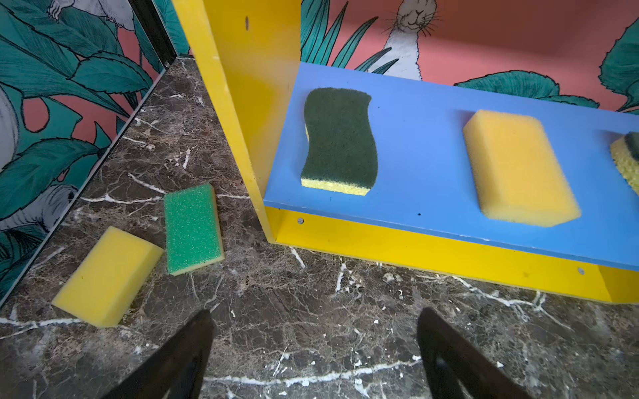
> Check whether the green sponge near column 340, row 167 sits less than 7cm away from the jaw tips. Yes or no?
No
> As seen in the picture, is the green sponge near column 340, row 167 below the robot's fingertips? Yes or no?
No.
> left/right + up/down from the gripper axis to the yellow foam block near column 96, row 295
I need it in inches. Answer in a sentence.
Aligning the claw with the yellow foam block near column 96, row 295 in the tool frame takes 10.2in to the left and 5.5in down.
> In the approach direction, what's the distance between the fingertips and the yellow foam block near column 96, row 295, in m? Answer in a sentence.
The gripper's remaining advance to be level with the yellow foam block near column 96, row 295 is 0.132m.
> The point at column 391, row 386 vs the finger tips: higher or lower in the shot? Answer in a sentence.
The point at column 391, row 386 is lower in the shot.
